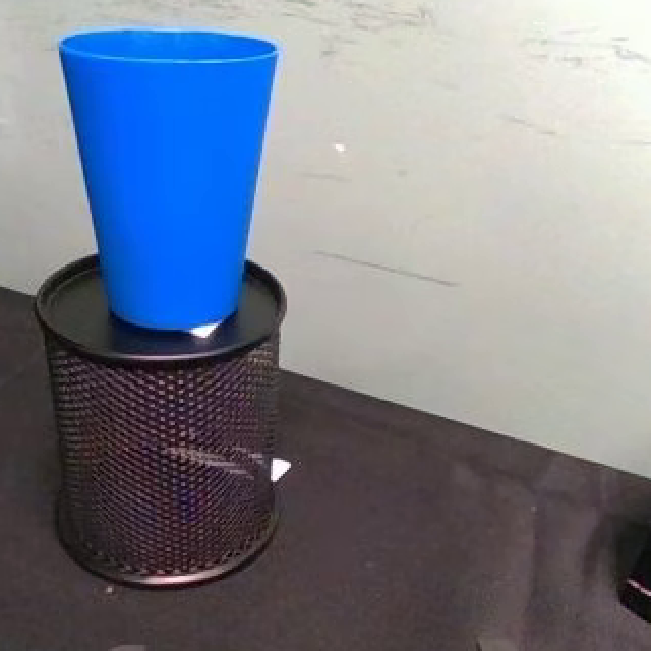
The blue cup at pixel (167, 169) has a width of 5.1 centimetres.
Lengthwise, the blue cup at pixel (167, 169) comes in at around 9.6 centimetres.
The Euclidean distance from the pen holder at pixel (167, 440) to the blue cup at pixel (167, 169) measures 8.3 centimetres.
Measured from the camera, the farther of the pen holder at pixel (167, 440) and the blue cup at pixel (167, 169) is the pen holder.
